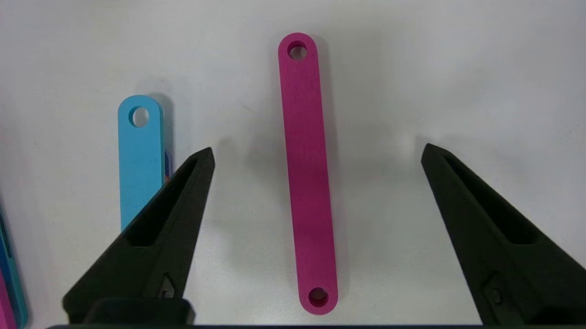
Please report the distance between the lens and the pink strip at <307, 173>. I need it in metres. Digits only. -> 0.135
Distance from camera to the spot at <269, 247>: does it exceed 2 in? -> yes
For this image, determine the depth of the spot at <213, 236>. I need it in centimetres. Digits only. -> 14.3
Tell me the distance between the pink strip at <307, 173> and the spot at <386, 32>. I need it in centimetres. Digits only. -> 7.6
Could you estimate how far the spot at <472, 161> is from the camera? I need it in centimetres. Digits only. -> 13.6
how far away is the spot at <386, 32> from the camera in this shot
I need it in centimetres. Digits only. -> 14.0
